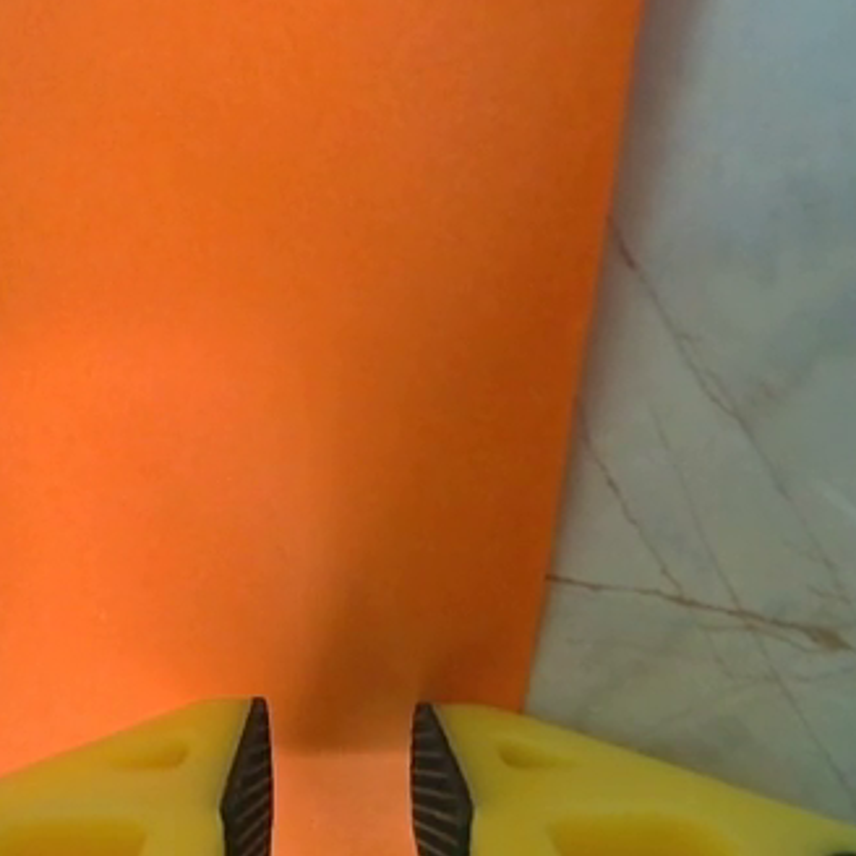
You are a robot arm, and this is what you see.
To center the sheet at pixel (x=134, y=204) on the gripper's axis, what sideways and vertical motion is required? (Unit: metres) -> 0.018 m left and 0.047 m up.
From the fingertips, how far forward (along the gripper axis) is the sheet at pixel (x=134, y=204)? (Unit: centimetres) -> 1.4 cm.
